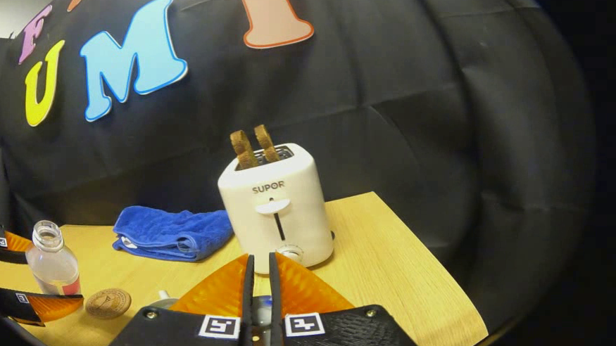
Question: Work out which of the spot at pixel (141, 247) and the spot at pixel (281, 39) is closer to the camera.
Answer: the spot at pixel (141, 247)

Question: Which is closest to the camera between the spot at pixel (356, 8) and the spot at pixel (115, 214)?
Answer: the spot at pixel (356, 8)

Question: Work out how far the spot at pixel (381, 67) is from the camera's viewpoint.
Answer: roughly 42.3 cm

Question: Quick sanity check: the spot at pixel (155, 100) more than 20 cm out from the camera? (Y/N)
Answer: Y

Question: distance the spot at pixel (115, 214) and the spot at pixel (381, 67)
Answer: roughly 82.3 cm

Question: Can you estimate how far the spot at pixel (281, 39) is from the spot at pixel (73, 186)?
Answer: roughly 76.6 cm

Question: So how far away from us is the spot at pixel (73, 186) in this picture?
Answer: roughly 39.8 cm

